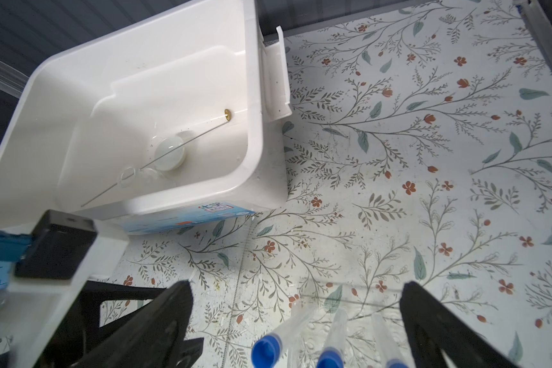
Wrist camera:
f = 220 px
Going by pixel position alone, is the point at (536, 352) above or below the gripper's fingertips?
below

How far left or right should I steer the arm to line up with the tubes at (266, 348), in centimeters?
1.7 cm left

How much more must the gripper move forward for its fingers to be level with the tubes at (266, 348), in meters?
0.010 m

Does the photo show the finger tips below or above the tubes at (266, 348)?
above

